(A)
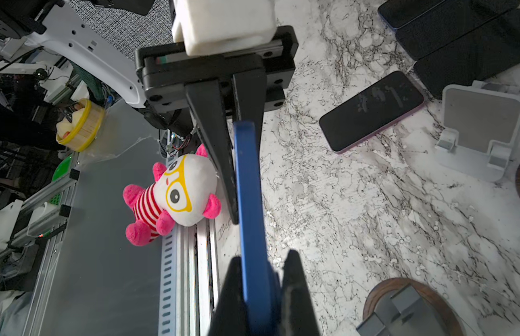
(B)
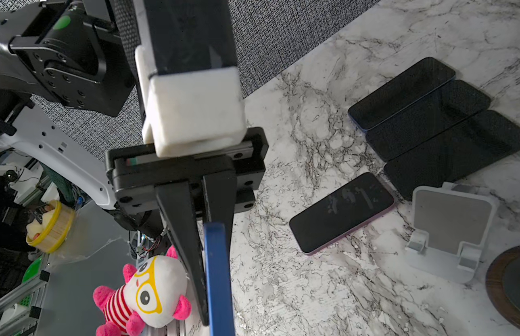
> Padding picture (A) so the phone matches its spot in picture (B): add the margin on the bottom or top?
top
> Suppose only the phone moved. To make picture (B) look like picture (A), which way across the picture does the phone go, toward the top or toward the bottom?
toward the top
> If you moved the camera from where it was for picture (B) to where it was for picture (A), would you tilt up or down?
down
